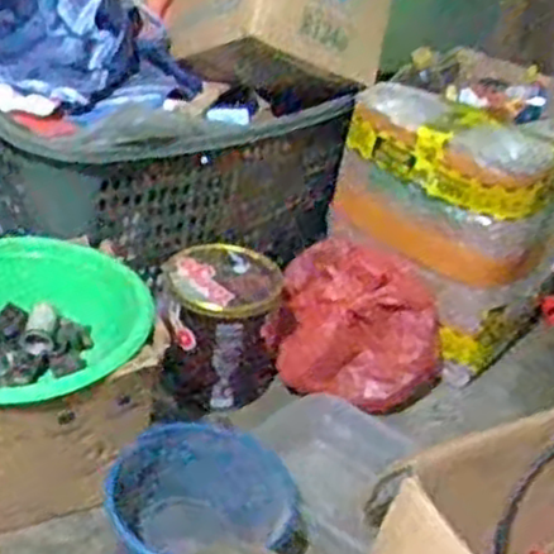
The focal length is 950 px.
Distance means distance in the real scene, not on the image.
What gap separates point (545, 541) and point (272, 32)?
0.679m

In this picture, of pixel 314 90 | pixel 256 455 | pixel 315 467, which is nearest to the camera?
pixel 256 455

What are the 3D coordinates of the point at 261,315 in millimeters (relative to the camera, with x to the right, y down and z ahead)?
(-19, 46, 1146)

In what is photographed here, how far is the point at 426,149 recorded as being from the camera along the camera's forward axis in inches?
46.87

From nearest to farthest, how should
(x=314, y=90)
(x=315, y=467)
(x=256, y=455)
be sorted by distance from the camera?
(x=256, y=455), (x=315, y=467), (x=314, y=90)

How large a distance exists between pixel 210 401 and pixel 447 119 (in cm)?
47.3

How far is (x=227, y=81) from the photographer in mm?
1265

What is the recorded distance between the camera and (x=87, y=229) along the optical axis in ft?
3.745

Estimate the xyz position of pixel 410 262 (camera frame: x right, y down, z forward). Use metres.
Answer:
(0.170, -0.019, 1.212)

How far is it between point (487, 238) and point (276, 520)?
0.445m

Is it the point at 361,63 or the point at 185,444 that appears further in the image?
the point at 361,63

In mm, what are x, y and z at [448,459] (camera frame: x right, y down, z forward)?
(180, 192, 1002)

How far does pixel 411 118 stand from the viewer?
4.169 ft

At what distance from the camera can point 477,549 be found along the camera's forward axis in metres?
1.013

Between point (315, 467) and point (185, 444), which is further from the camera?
point (315, 467)

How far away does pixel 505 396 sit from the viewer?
4.199 feet

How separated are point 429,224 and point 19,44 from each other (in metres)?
0.610

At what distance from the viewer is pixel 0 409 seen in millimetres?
900

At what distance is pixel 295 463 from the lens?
1.130 metres

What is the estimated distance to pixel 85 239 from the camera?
113.2cm

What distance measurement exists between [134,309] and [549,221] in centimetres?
52.5

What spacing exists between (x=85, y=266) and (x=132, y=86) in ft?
1.022

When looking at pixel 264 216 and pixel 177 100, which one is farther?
pixel 264 216
